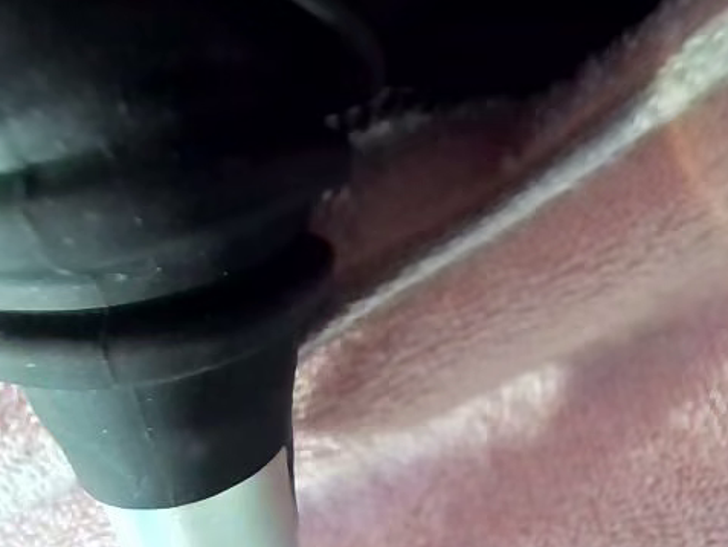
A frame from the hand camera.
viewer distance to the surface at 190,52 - 4 centimeters
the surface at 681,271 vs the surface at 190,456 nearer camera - the surface at 190,456
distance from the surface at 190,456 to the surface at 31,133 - 5 centimeters
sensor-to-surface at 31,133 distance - 7 centimeters
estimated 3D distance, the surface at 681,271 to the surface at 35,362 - 11 centimeters
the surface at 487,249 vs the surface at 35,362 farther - the surface at 487,249
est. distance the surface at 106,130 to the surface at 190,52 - 4 centimeters
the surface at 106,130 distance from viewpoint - 7 centimeters
